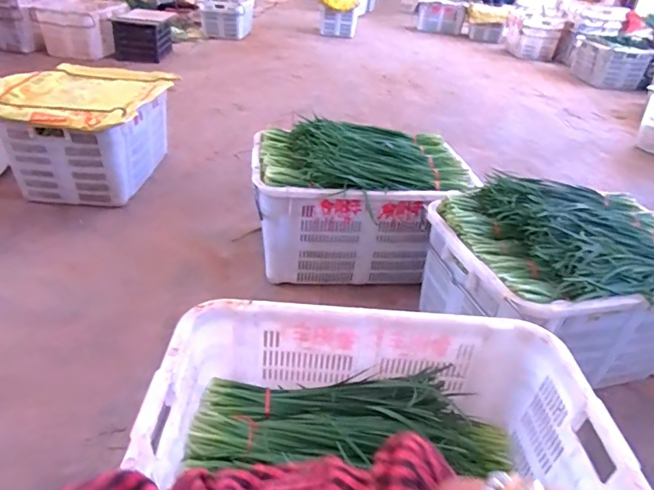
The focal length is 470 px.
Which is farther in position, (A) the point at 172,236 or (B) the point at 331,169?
(A) the point at 172,236

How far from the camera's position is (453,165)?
1571 mm

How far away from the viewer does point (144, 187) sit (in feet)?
6.695

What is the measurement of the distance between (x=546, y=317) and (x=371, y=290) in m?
0.681

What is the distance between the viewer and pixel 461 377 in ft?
3.167

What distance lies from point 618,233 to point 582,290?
30.7 cm

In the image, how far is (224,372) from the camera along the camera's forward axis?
94.3cm

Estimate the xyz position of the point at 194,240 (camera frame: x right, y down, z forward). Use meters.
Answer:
(-0.497, -0.017, 1.758)

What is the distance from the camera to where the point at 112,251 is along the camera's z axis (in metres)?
1.583

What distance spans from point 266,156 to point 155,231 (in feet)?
1.830

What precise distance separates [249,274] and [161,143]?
1028mm

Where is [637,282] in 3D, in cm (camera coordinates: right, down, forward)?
(69.2, 8.5, 104.9)

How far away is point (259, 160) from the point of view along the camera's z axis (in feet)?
4.878

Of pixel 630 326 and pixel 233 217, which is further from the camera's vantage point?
pixel 233 217

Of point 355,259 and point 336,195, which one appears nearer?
point 336,195

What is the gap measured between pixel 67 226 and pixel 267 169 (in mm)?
863

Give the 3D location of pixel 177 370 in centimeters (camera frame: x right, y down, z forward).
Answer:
(-24.2, 20.2, 75.8)

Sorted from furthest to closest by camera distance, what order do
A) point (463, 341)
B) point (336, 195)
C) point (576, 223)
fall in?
point (336, 195) > point (576, 223) > point (463, 341)

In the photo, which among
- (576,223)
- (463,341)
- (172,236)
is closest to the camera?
(463,341)

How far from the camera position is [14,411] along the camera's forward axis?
1.115m

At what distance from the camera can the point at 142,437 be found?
626 millimetres

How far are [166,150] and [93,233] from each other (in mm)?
817

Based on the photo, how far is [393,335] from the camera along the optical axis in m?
0.903
